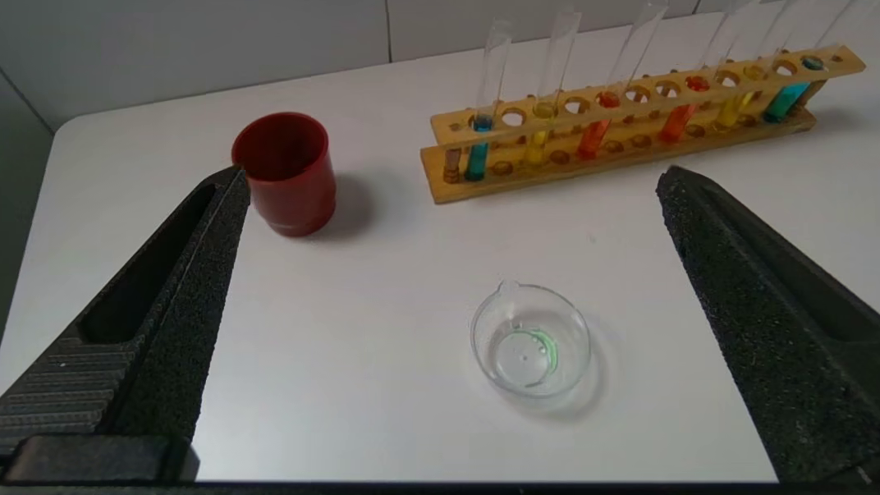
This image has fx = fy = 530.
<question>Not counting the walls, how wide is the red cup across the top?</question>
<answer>about 3 inches</answer>
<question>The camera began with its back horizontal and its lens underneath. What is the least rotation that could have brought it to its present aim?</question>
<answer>about 30 degrees</answer>
